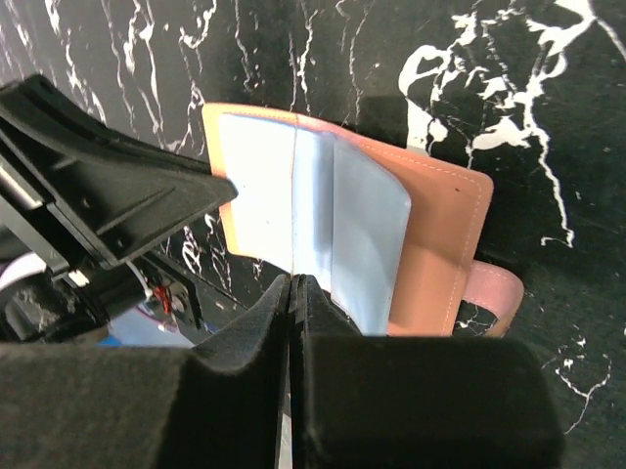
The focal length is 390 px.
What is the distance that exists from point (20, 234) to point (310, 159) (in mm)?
149

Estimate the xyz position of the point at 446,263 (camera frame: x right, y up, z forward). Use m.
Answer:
(0.055, -0.010, 0.158)

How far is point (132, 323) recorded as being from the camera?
621 millimetres

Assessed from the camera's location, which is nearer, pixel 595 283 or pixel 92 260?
pixel 595 283

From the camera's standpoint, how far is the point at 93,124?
0.699 ft

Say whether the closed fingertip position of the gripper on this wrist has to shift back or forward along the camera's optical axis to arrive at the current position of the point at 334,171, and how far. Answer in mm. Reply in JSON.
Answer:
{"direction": "forward", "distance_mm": 36}

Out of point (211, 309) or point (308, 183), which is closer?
point (308, 183)

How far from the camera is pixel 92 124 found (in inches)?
8.35

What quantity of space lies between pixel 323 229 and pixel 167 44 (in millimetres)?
150

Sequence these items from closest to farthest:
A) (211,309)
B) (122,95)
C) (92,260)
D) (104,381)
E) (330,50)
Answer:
1. (104,381)
2. (330,50)
3. (92,260)
4. (122,95)
5. (211,309)

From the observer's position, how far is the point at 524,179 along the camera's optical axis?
0.454ft

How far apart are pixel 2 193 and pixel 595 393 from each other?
0.916ft

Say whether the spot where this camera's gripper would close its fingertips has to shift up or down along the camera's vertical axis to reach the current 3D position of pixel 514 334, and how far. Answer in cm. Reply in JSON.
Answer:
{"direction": "down", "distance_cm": 2.7}

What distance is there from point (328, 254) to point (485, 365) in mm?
180

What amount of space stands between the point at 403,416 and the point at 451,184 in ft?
0.413

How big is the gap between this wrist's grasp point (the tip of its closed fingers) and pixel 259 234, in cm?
9.7

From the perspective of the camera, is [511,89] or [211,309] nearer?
[511,89]

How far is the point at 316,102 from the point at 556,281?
0.420 feet

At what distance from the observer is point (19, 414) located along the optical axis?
0.030m

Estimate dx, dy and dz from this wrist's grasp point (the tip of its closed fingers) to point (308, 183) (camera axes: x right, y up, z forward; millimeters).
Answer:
(6, 44, 45)

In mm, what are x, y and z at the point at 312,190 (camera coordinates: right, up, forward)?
(-1, 24, 195)

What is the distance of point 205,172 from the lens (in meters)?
0.229

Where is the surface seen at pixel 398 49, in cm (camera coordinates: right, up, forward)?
(3.2, 7.2, 14.5)

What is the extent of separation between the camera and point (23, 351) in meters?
0.033

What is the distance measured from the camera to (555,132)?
0.126m

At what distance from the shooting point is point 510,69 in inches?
4.94

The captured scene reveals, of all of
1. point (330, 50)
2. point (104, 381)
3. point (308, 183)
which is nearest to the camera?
point (104, 381)
